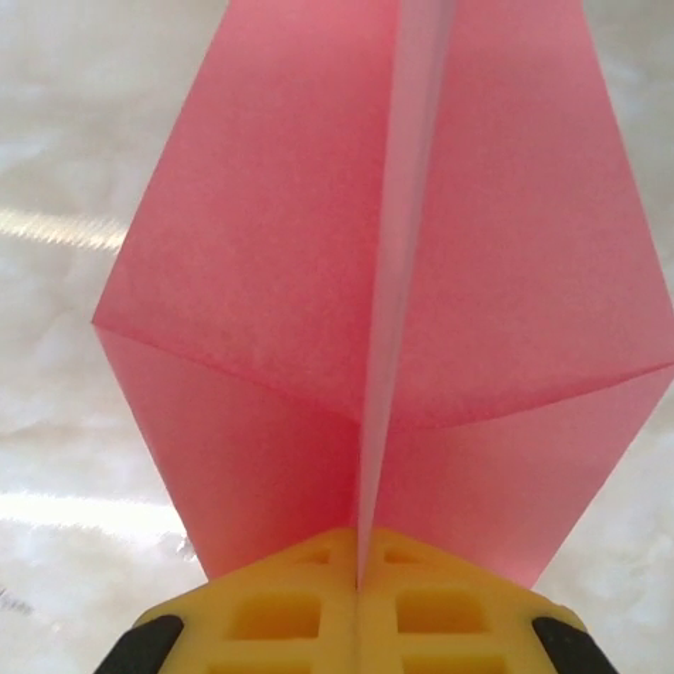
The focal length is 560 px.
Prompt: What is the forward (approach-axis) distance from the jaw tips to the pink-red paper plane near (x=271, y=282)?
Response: Around 5 cm

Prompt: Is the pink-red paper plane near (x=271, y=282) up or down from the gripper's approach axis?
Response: Up

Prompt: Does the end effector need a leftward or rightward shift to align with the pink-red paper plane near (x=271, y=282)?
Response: Left

